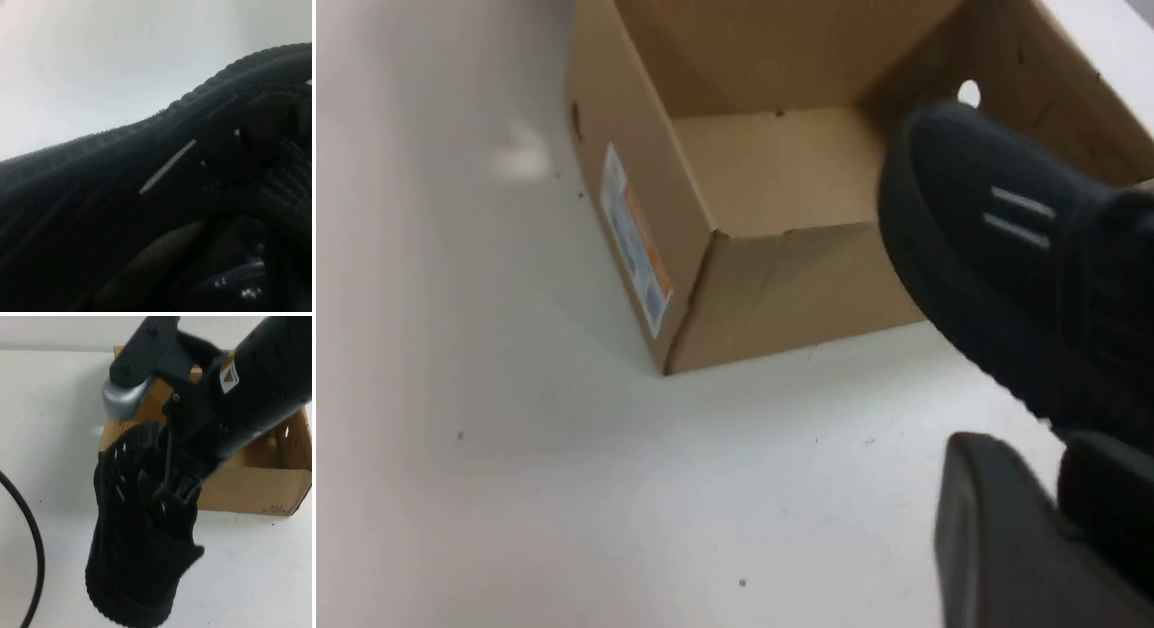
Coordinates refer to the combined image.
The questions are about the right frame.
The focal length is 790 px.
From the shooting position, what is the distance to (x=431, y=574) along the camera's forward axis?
0.37 meters

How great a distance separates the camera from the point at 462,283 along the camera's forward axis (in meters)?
0.46

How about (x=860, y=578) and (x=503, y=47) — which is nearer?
(x=860, y=578)

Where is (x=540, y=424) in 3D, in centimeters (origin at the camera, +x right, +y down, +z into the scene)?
(-10.0, 4.9, 41.9)

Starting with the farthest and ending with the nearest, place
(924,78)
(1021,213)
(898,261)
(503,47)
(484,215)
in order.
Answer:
(924,78)
(503,47)
(484,215)
(898,261)
(1021,213)

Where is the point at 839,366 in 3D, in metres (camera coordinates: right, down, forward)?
(0.067, 0.022, 0.490)

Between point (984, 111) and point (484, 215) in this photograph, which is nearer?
point (484, 215)

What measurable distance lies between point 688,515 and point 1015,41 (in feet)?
1.34

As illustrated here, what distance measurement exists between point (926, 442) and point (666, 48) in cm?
30.0

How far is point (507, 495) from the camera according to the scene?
395 millimetres

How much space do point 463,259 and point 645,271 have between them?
0.11 meters

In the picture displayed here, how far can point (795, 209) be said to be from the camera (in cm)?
55.3

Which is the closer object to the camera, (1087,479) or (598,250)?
(1087,479)

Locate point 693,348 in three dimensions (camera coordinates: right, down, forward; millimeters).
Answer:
(-20, 9, 435)

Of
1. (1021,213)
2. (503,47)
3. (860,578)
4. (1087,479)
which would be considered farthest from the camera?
(503,47)

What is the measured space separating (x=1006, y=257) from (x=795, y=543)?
21.3 cm

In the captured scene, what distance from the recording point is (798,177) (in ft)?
1.88

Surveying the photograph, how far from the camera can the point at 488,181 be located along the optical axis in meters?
0.50

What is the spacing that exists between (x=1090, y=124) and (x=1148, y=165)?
0.05 metres

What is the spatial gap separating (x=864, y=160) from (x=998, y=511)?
1.780ft

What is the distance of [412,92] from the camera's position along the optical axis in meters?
0.53

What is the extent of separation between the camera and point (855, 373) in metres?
0.49

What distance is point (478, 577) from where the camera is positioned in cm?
37.0
